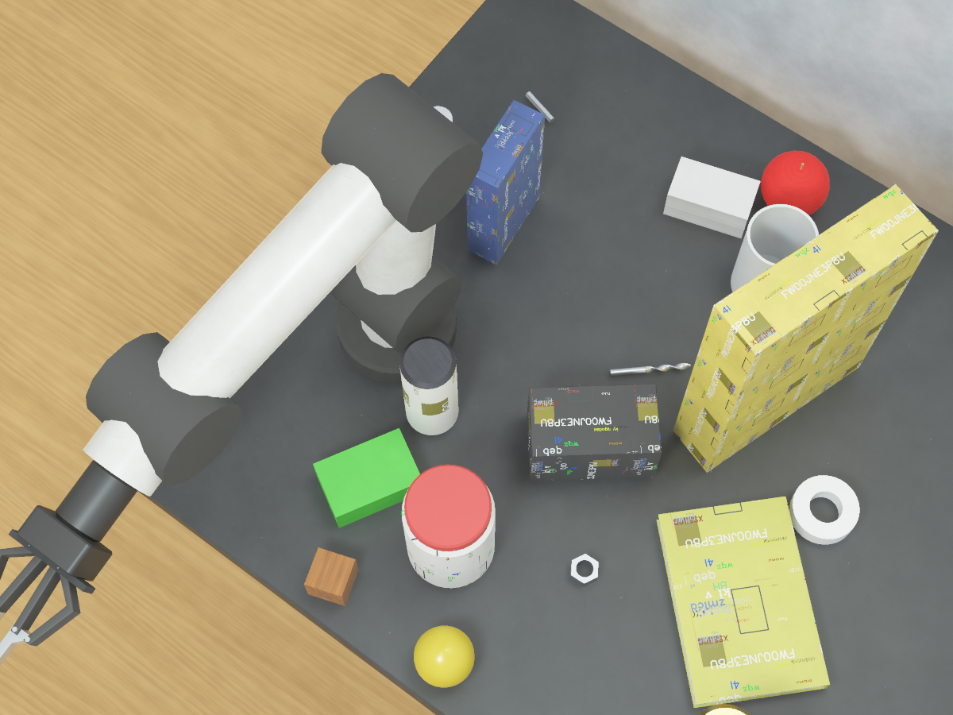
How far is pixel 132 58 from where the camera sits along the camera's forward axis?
8.387ft

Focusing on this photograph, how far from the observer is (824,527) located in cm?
147.7

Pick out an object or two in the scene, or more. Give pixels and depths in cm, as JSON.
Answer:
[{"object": "jar", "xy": [449, 526], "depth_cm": 135.9}]

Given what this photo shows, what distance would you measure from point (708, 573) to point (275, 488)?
0.432 meters

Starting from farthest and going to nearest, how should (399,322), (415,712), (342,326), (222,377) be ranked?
(415,712) > (342,326) > (399,322) > (222,377)

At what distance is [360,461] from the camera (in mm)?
1490

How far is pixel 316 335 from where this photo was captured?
158.1 centimetres

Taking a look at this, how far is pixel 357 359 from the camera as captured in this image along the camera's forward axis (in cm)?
153.5

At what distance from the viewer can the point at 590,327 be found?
1582mm

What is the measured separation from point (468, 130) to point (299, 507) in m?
0.461

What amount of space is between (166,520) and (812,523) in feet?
3.588

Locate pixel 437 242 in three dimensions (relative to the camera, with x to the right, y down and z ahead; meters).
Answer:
(-0.041, -0.122, 1.622)

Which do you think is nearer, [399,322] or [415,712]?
[399,322]

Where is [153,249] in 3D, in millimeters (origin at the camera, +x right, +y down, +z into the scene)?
(-510, -171, 2417)

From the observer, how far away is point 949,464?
59.91 inches

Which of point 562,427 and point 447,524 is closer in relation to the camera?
point 447,524

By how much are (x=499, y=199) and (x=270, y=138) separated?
1088 millimetres

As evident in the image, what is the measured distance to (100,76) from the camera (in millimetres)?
2543
